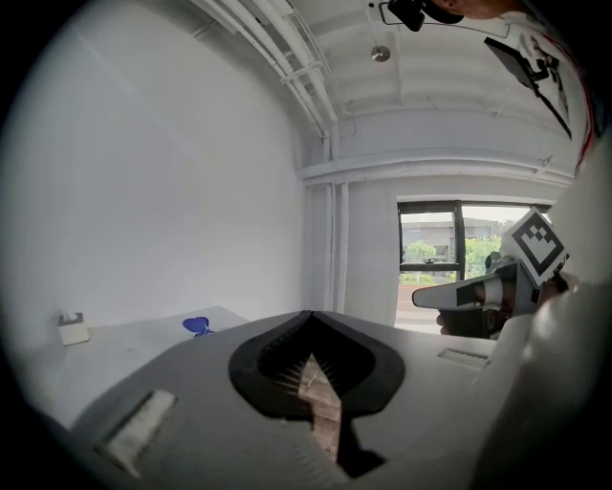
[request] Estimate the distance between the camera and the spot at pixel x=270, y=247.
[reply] 4.1 feet.
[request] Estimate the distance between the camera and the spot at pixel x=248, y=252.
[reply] 3.3 feet.
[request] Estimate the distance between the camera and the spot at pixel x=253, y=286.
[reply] 3.5 feet.
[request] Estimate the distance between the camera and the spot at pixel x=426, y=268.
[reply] 5.1 feet.
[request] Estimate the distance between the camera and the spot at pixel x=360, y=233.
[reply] 5.6 feet.
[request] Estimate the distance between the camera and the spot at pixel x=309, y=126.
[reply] 6.0 feet.
